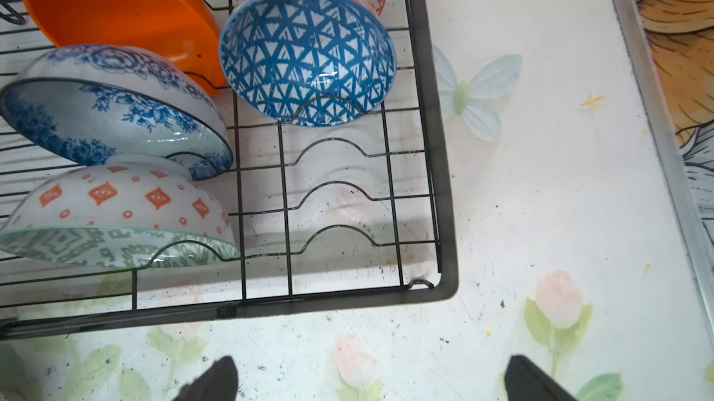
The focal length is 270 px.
In terms of the image's left and right, which way does the blue-white geometric bowl seen at (307,54) go to reach the orange-white patterned bowl seen at (119,214)?
[A] right [B] left
[B] left

Which lateral side of the fingertips, as seen in the photo, is the rack seen at (294,272) on?
[A] right [B] left
[B] left

gripper needs to back off from the orange-white patterned bowl seen at (119,214) — up or down in the frame?
[A] up [B] down
[B] down

Looking at the frame, which way is the rack seen at (294,272) from the blue-white geometric bowl seen at (307,54), up or down?
[A] up [B] down
[B] down

hey, quick one: if someone slid the rack seen at (294,272) over to the orange-white patterned bowl seen at (119,214), would it be getting closer to the camera or farther from it?
[A] closer [B] farther
[A] closer

i need to know: does the orange-white patterned bowl seen at (119,214) go farther from the camera or closer to the camera when it's moved to the blue-white geometric bowl seen at (307,54)?
[A] closer [B] farther
[B] farther

